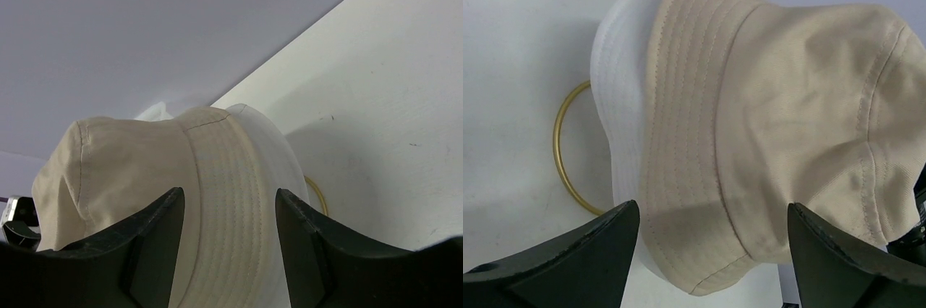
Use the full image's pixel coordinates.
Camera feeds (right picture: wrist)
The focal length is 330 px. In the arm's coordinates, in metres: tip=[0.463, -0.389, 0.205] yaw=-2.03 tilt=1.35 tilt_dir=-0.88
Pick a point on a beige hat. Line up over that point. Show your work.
Beige hat: pixel (793, 126)
Spot straight below the gripper: (507, 217)
Gap right in the picture ≈ 0.032 m
Gap up in the picture ≈ 0.045 m
Picture right, in the arm's axes = (cos(yaw), sin(yaw)) = (cos(-2.03), sin(-2.03)) = (-0.443, -0.896)
Picture up, in the arm's axes = (-sin(yaw), cos(yaw)) = (0.896, -0.443)
Move = gap right × picture right + gap up × picture up = 0.032 × (-0.443, -0.896) + 0.045 × (0.896, -0.443) = (0.026, -0.049) m
Goal = tip + move = (0.463, -0.389) + (0.026, -0.049) = (0.489, -0.438) m
Length of the move = √(0.026² + (-0.049)²) = 0.055 m
Lined up already (within 0.02 m)? 0.055 ≥ 0.02, so no
